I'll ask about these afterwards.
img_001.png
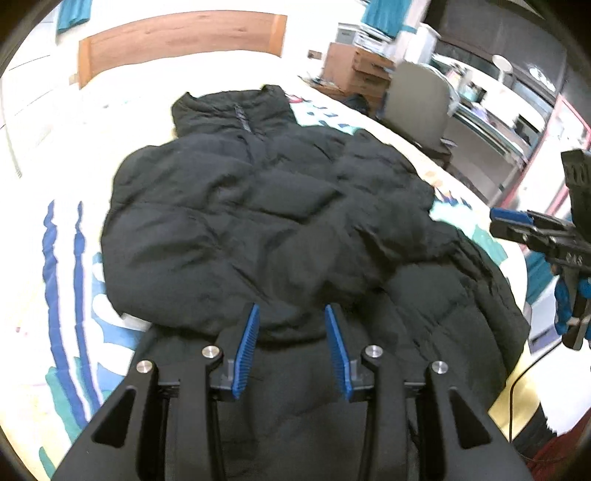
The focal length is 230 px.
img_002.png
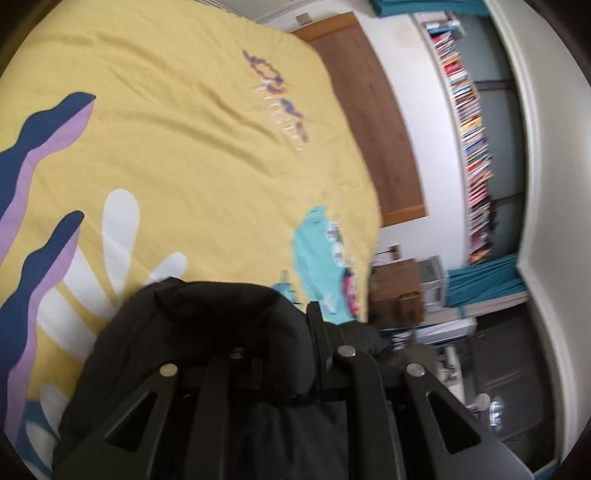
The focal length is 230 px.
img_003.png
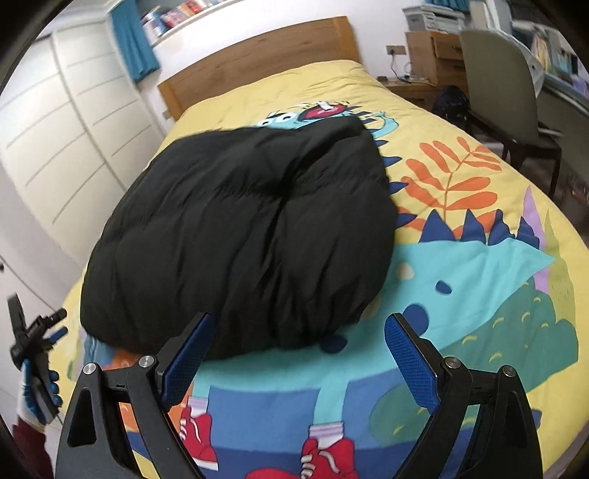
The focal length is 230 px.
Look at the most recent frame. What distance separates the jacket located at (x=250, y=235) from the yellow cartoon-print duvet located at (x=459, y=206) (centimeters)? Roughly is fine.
About 31 cm apart.

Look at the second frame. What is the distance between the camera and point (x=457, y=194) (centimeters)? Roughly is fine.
It's about 143 cm away.

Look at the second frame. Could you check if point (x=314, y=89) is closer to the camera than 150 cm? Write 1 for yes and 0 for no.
1

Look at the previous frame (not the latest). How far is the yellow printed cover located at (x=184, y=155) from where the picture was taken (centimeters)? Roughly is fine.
Its depth is about 23 cm.

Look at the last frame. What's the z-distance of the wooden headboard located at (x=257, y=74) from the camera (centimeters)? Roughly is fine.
Somewhere near 134 cm.

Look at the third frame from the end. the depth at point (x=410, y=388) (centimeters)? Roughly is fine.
6 cm, roughly.

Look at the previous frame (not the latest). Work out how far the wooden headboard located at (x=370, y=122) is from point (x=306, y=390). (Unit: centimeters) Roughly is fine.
The distance is about 158 cm.

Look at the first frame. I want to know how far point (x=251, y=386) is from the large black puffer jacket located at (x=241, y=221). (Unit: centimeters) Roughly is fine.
They're about 15 cm apart.

